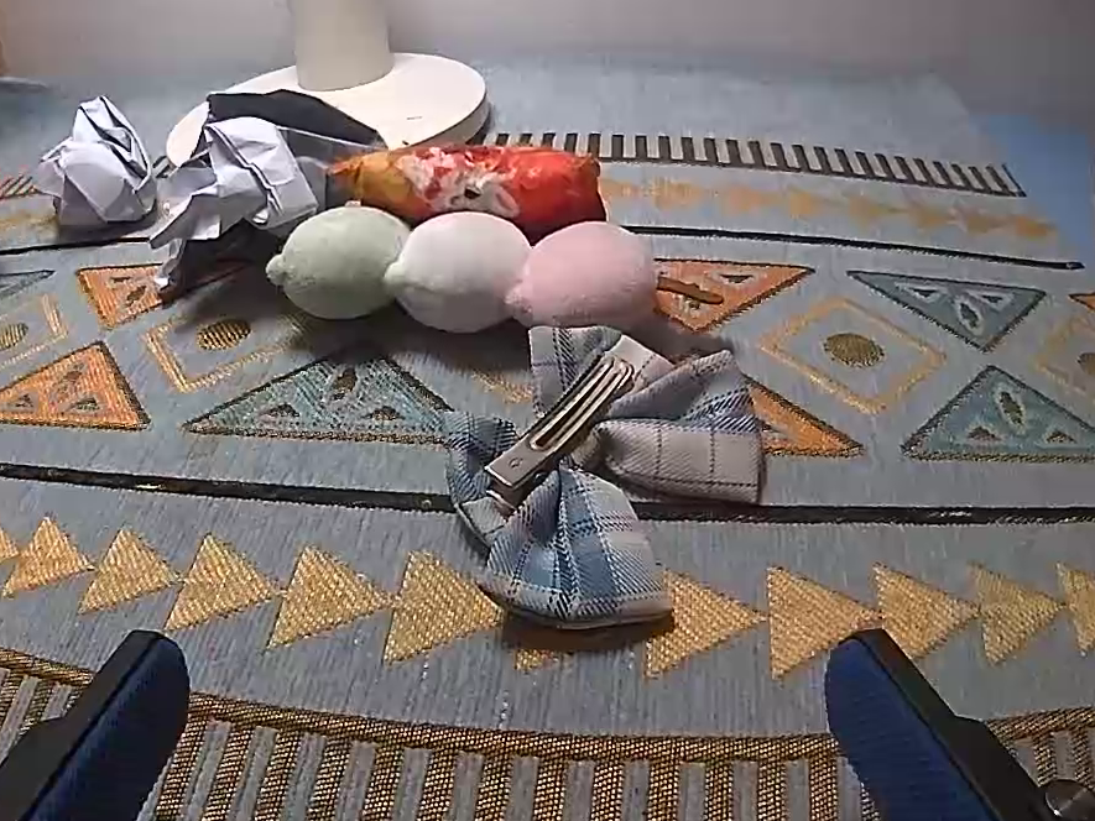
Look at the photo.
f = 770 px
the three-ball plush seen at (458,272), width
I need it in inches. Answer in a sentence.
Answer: To fit around the three-ball plush seen at (458,272), the fingers should spread 1.4 in.
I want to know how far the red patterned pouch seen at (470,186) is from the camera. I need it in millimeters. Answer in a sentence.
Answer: Measured from the camera, the red patterned pouch seen at (470,186) is 225 mm away.
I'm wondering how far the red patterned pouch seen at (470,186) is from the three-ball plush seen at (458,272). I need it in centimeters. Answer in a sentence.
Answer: The straight-line distance between the three-ball plush seen at (458,272) and the red patterned pouch seen at (470,186) is 3.7 cm.
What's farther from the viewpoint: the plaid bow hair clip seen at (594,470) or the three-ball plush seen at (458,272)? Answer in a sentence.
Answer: Checking the plaid bow hair clip seen at (594,470) against the three-ball plush seen at (458,272), the farther from the camera turns out to be the three-ball plush.
